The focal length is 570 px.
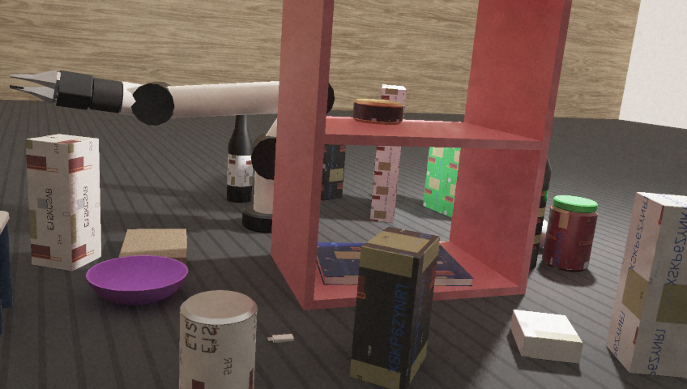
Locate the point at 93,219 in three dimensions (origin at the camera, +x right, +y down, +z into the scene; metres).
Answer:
(-0.405, 0.040, 0.920)

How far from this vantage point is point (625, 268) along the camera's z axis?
740 mm

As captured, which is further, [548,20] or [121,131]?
[121,131]

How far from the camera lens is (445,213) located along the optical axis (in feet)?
4.585

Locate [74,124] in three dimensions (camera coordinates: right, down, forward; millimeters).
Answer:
(-1148, -300, 2427)

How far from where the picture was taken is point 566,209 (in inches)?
41.00

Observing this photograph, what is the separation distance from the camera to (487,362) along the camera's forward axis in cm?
70.6

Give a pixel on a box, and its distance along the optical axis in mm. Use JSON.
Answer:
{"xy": [386, 167], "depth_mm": 1267}

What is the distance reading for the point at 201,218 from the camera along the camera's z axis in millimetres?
1216

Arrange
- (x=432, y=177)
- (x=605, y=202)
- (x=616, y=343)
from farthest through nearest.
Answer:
(x=605, y=202), (x=432, y=177), (x=616, y=343)

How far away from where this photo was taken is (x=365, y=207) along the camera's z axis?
55.91 inches

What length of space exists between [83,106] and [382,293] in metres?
0.813

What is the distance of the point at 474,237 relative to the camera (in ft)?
3.463

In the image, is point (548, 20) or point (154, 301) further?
point (548, 20)

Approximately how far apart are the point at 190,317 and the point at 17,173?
1209mm

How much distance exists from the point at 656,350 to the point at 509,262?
0.288 metres

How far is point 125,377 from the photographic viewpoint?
615 millimetres

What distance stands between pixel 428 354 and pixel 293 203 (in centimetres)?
30.2
